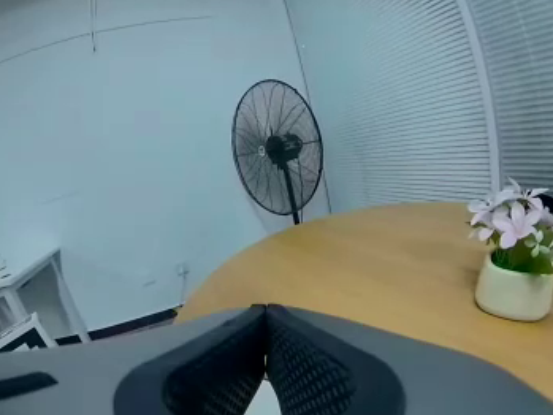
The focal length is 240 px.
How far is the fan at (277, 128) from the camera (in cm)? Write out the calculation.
Real span ≈ 80.6 cm
Edge pixels: (277, 81), (277, 213)
Span in pixels = 213 − 81 = 132 px
Depth = focal length × real span ÷ span in pixels = 240 × 80.6 ÷ 132 = 146.5 cm
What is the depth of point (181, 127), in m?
1.576
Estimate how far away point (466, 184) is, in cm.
75.4
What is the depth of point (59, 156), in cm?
133.1
